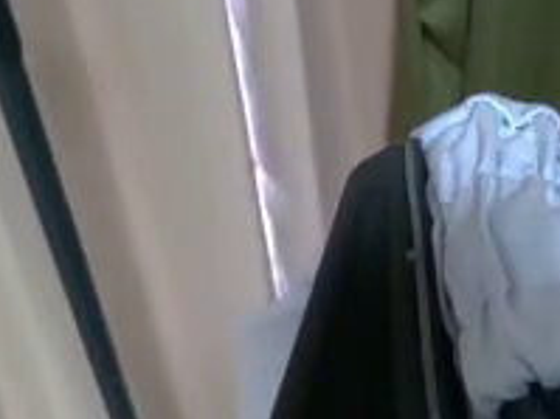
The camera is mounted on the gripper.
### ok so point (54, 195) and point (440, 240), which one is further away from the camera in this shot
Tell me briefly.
That's point (54, 195).

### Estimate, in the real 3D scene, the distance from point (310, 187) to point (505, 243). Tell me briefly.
About 33.1in, straight-line.

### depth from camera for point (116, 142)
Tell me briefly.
The camera is 34.8in from point (116, 142).

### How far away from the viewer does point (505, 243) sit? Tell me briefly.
Around 4.0in.

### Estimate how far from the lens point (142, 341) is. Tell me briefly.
I'd say 41.2in.

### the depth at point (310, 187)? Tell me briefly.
It's 37.1in away.

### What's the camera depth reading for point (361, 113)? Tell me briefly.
Around 35.9in.

